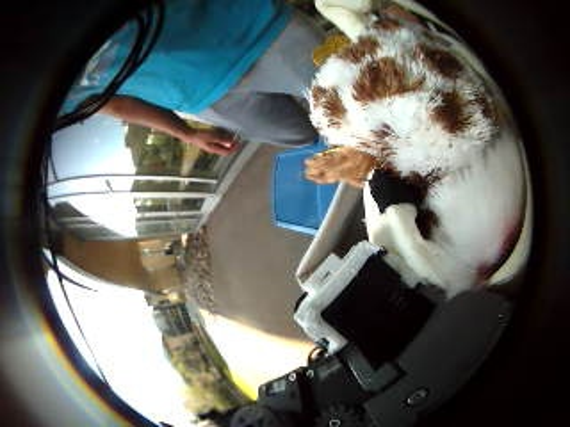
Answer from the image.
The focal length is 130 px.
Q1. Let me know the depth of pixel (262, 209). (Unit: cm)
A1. Somewhere near 167.6 cm.

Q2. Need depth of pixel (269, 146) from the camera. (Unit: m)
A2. Around 1.571 m.

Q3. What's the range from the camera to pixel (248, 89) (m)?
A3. I'd say 0.230 m.

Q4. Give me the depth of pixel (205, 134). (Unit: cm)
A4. It's 31.7 cm away.

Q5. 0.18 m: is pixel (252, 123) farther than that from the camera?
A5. yes

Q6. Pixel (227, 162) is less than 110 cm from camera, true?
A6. no

